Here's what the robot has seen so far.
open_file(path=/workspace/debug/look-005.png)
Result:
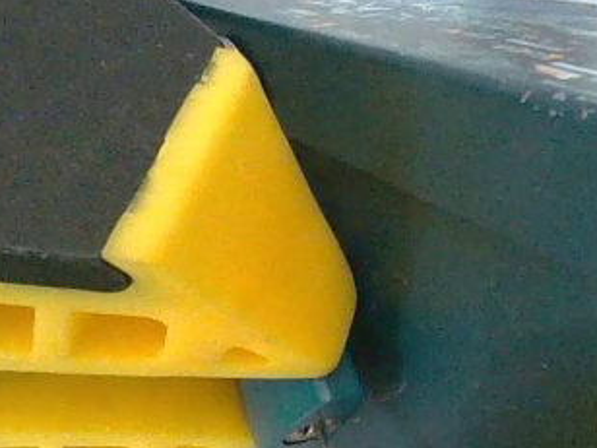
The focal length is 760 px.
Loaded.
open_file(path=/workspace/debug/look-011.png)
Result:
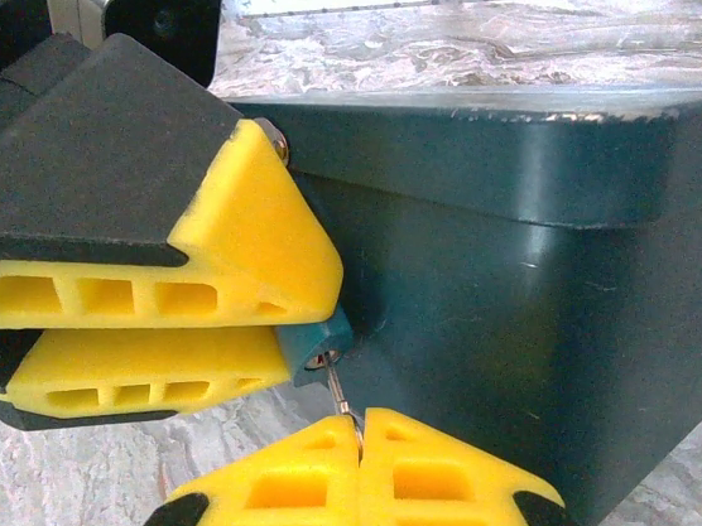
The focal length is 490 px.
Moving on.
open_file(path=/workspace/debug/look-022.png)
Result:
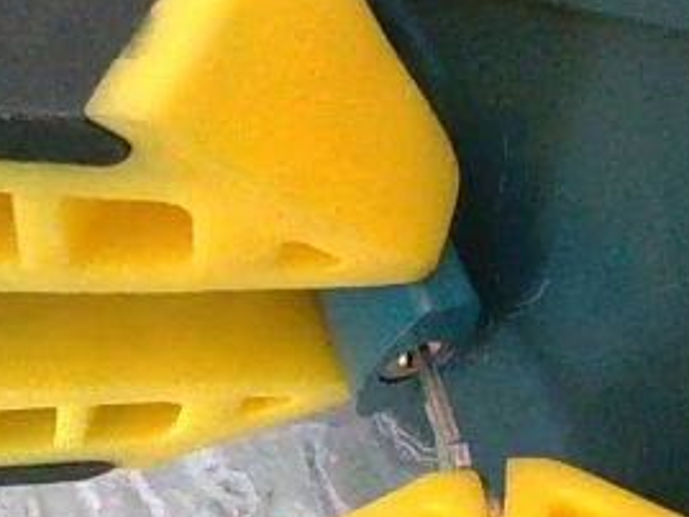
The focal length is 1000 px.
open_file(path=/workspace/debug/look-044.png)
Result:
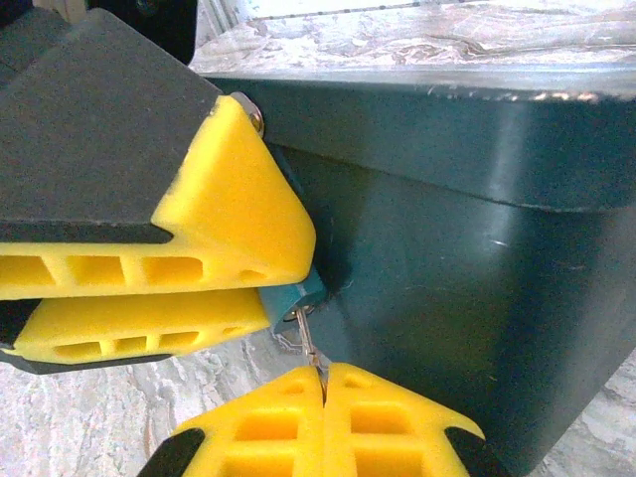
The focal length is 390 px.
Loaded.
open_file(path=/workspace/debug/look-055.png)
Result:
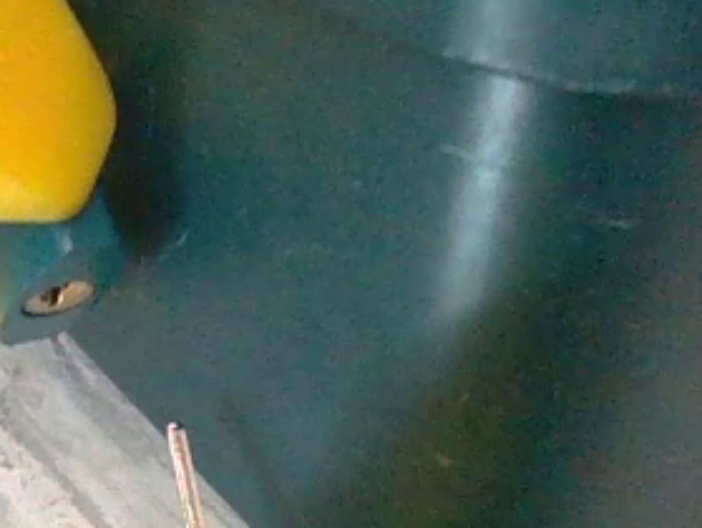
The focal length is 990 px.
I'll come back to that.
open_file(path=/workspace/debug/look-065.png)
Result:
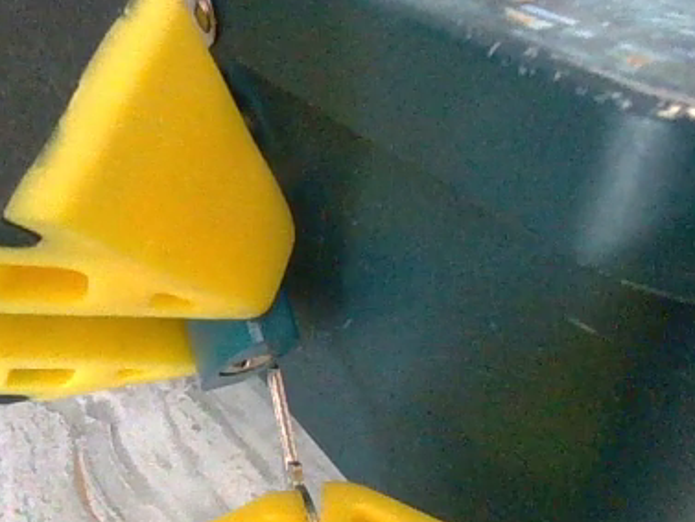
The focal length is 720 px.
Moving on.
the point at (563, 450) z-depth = 78 mm.
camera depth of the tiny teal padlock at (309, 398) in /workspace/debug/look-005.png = 100 mm.
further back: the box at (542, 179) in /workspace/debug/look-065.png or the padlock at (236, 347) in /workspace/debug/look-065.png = The padlock.
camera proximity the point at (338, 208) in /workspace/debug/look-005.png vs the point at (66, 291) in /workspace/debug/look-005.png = The point at (66, 291) in /workspace/debug/look-005.png.
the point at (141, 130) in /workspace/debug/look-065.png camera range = 73 mm.
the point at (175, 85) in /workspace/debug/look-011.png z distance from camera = 94 mm.
